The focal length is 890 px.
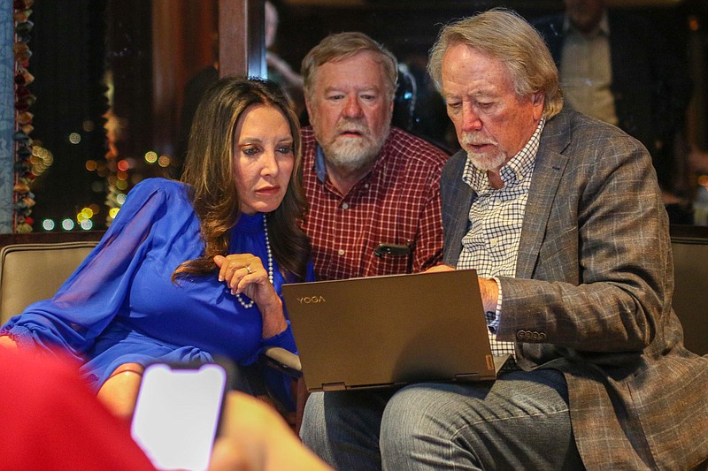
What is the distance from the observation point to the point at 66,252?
2789 mm

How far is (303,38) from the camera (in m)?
3.52

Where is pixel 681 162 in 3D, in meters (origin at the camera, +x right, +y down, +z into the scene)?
(1.29, -0.29, 3.50)

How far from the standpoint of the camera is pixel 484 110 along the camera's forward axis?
8.00 feet

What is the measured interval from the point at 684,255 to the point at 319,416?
118cm

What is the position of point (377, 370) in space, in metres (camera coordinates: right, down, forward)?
(0.06, 0.32, 2.10)

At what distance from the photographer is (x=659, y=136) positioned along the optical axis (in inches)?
137

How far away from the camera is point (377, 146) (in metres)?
3.07

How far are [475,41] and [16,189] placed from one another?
1.82m

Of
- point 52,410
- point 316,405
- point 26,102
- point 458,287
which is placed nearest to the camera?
point 52,410

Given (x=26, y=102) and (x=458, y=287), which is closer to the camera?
(x=458, y=287)

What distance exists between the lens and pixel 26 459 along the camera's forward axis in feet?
1.97

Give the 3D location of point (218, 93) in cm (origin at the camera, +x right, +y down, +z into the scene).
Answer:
(-41, -43, 269)

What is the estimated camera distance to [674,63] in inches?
138

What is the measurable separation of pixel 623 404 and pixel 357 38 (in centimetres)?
164

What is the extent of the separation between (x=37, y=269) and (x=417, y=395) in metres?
1.33

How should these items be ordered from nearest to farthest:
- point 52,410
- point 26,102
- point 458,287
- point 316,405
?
point 52,410 → point 458,287 → point 316,405 → point 26,102

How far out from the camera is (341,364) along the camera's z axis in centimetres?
209

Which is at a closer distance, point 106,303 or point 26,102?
point 106,303

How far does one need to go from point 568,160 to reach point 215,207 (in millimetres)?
1007

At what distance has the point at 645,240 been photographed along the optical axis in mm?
2092

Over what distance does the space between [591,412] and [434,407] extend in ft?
1.20

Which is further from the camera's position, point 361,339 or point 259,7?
point 259,7
